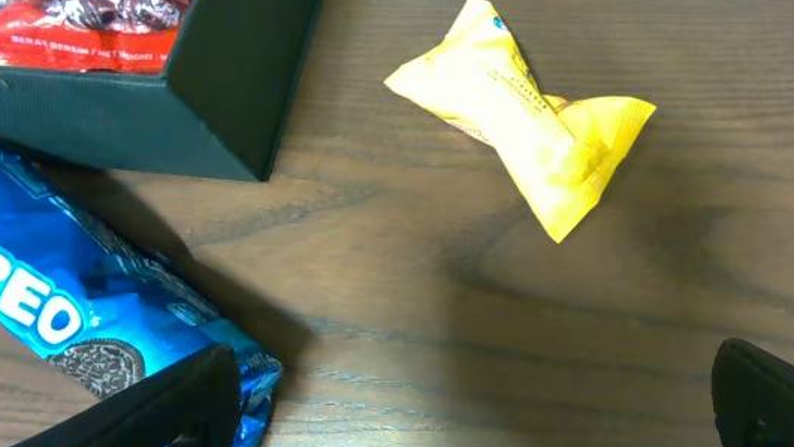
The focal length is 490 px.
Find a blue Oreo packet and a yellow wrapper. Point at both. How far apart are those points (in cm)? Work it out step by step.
Blue Oreo packet: at (85, 293), depth ~ 16.8 cm
Yellow wrapper: at (559, 141), depth ~ 18.6 cm
Offset across the image ~ 17.8 cm
Depth offset = 18.6 - 16.8 = 1.8 cm
Distance = sqrt(offset across the image**2 + depth offset**2) = sqrt(17.8**2 + 1.8**2) = 17.9 cm
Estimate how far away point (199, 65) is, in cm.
17.3
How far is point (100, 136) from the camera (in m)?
0.20
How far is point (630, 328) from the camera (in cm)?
19.7
